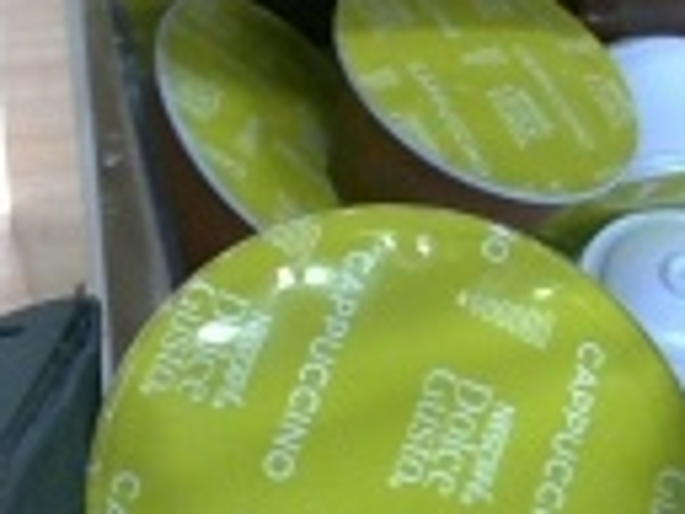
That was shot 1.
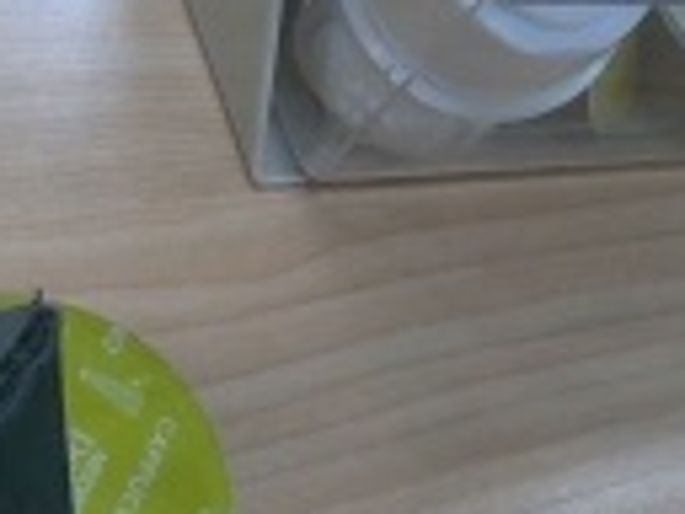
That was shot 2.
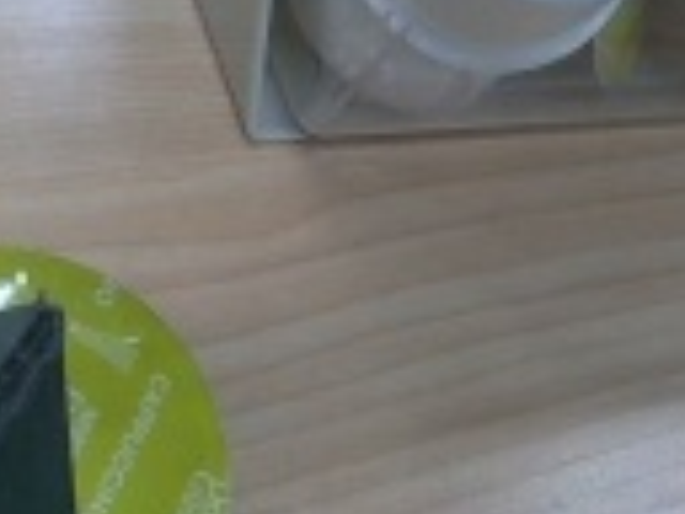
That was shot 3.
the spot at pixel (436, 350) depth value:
20 centimetres
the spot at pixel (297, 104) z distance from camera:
22 centimetres
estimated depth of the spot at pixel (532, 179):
23 centimetres
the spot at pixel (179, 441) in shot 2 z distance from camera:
15 centimetres
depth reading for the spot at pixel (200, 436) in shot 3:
14 centimetres
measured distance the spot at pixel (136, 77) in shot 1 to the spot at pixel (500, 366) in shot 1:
9 centimetres
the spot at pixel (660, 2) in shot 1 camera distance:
23 centimetres
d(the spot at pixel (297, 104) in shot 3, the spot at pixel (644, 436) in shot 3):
9 centimetres
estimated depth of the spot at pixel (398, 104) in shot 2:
20 centimetres
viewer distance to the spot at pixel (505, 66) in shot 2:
19 centimetres
